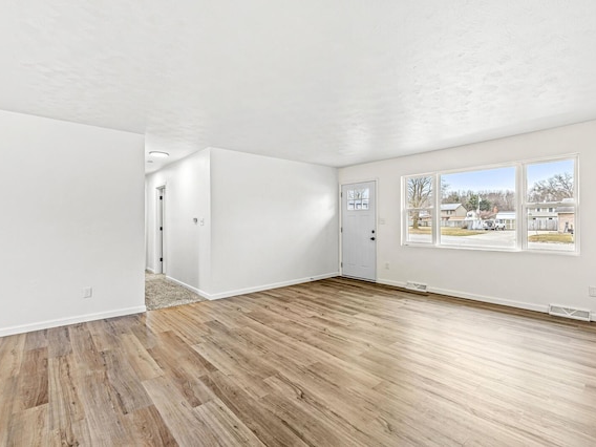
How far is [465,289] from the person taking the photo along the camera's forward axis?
15.8ft

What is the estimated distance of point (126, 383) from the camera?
2406 mm

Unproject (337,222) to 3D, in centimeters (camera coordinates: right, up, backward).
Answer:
(93, 1, -693)

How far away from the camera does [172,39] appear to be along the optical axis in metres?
2.08

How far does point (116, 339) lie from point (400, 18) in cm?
392

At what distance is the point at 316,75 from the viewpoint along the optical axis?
2.57 meters

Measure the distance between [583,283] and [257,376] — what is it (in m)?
4.20

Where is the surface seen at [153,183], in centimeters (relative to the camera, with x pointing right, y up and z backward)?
(-359, 101, -757)

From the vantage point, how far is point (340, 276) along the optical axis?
22.5 ft

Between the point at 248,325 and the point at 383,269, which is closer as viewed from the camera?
the point at 248,325

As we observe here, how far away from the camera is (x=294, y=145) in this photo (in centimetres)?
489

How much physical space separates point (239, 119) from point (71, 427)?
3.18 meters

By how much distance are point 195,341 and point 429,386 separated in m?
2.32

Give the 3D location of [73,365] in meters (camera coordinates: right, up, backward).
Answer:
(-2.00, -1.27, -2.73)

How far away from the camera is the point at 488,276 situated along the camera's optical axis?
4557 mm

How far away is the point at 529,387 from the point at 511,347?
2.62 feet

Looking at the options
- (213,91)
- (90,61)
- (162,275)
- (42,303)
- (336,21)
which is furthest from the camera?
(162,275)

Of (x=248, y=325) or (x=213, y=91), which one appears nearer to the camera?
(x=213, y=91)

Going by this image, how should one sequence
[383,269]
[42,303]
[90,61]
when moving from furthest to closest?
[383,269]
[42,303]
[90,61]

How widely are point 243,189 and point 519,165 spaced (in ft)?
14.3

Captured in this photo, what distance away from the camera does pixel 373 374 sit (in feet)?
8.17

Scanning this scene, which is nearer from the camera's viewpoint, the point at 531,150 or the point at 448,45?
the point at 448,45

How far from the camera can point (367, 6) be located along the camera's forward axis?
1.75 metres
